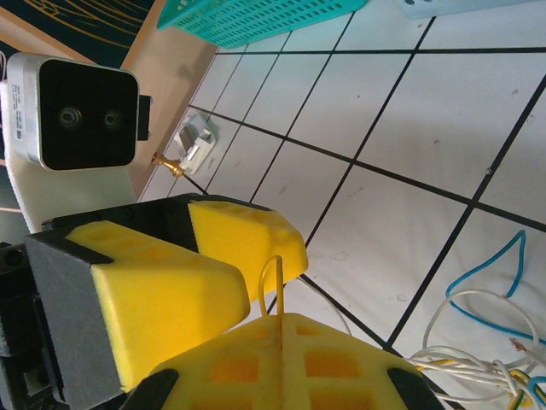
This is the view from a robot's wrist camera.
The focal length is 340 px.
Can you tell how far the surface at x=51, y=20 is from the camera, in cm? Leave out the unit.
Answer:
51.4
From where the camera stands, is the surface at x=30, y=350 or the surface at x=103, y=147 closer?
Answer:
surface at x=30, y=350
Looking at this photo, what's the depth of the surface at x=15, y=314, in cm? Leave out the unit.
Answer:
11.6
Tell me how far into the scene the surface at x=311, y=55 sits, measured from the camera. (Unit: cm) Leave out the unit.
Answer:
37.0
